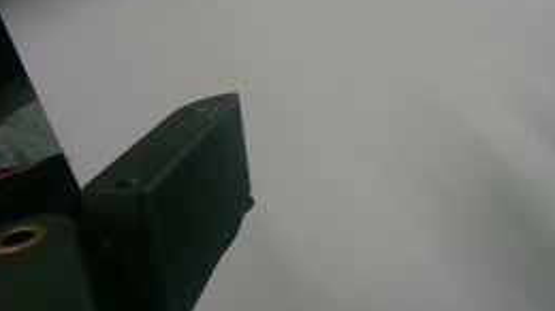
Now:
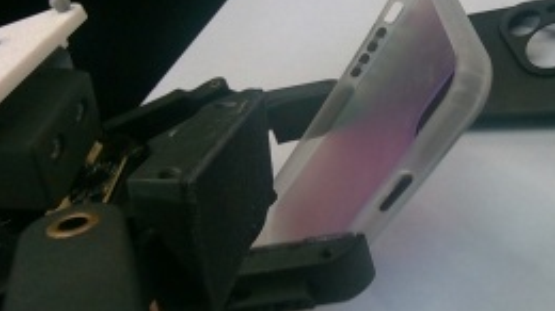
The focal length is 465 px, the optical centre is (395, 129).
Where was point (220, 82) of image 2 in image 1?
moved
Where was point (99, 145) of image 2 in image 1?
moved
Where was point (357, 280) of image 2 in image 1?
moved
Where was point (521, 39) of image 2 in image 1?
out of view
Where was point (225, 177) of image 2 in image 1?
on the gripper
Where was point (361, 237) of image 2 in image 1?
moved
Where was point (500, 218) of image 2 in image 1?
out of view
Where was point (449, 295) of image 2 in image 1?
out of view
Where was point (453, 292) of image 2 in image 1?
out of view
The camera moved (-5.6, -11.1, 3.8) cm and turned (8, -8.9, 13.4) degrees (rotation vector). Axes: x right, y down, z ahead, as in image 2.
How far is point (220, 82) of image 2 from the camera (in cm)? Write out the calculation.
Same point in image 1: it moved, so can't triangulate
Depth ~ 20.5 cm
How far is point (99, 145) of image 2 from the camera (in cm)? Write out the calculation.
Same point in image 1: it moved, so can't triangulate
Depth ~ 17.2 cm
